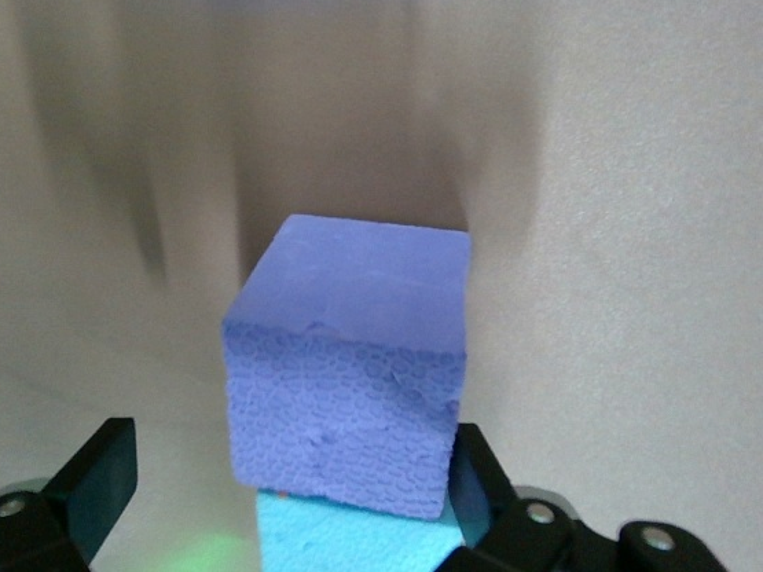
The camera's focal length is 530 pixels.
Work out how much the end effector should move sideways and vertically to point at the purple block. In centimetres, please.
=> 1.4 to the right / 4.6 up
